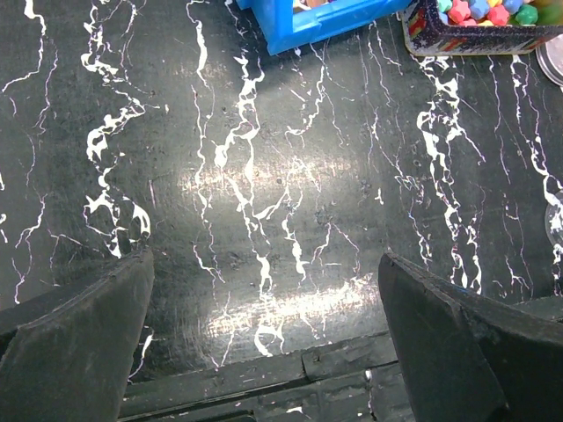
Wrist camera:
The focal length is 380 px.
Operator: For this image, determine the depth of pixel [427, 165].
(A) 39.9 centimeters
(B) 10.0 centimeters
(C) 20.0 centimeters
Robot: A
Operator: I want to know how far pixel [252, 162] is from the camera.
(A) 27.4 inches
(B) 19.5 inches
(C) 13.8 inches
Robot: C
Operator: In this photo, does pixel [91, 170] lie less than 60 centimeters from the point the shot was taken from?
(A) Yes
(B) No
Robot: A
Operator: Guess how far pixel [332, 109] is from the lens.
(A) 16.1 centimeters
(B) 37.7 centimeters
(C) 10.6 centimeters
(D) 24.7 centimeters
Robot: B
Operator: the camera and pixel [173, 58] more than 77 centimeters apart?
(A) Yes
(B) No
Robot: B
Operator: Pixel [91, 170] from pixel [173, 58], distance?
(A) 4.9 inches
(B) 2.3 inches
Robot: A
